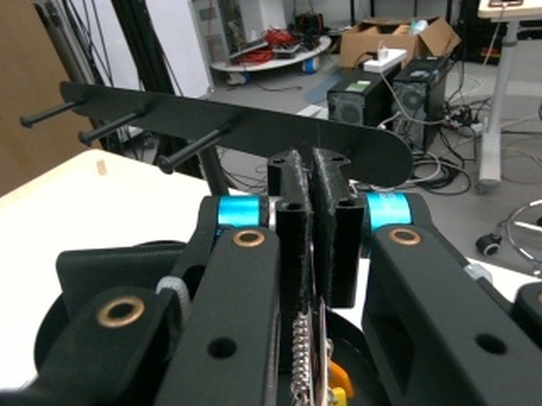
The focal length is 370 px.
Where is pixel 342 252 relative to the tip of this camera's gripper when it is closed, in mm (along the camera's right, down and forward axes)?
(7, 4, -23)

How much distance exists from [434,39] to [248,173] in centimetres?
135.4

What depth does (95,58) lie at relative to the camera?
1126 millimetres

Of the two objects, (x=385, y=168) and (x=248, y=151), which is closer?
(x=385, y=168)

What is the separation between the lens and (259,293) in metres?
0.061

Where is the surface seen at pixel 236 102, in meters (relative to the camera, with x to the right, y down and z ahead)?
(-0.233, -0.678, 2.477)

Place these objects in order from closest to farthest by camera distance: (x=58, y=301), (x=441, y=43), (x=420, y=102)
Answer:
(x=58, y=301)
(x=420, y=102)
(x=441, y=43)

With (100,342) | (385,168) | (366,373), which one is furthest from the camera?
(366,373)

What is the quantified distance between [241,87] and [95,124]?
1184 millimetres

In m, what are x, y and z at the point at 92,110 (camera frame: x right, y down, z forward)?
(-0.121, -0.062, 0.248)

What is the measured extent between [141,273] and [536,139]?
186.6 cm

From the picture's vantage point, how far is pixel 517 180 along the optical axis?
1.391m

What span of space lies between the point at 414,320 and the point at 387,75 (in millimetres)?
1611

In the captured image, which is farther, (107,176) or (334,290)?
(107,176)

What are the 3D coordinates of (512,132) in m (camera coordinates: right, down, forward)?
(1.112, -0.324, 1.670)

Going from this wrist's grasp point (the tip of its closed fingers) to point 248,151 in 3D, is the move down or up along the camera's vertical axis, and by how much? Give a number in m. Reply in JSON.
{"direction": "up", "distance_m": 0.034}

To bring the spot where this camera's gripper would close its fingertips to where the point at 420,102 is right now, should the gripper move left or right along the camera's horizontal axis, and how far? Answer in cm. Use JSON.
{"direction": "right", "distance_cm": 59.3}

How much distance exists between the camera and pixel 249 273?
66 millimetres

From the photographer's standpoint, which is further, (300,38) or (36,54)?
(300,38)

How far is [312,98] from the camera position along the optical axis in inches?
90.70

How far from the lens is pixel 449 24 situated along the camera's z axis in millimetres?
2384

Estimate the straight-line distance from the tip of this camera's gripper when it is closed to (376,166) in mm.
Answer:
49

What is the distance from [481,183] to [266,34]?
207.6 centimetres

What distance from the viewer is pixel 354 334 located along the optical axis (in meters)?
0.253

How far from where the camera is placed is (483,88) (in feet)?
6.566

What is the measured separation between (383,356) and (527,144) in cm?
187.7

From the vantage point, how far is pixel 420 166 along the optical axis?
5.196 ft
